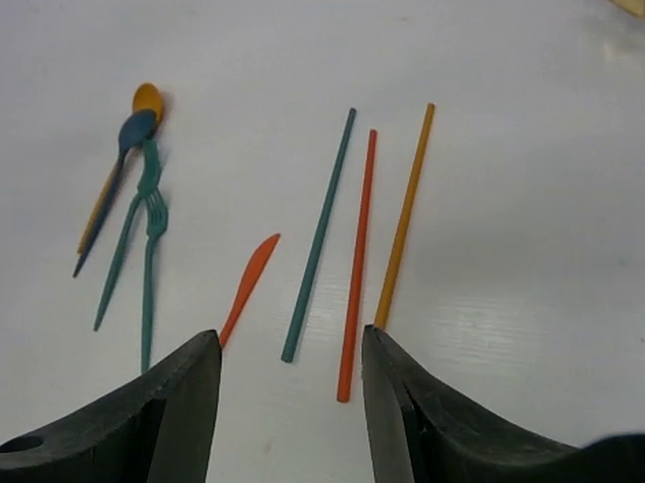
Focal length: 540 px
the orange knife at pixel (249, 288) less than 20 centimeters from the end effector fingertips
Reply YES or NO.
NO
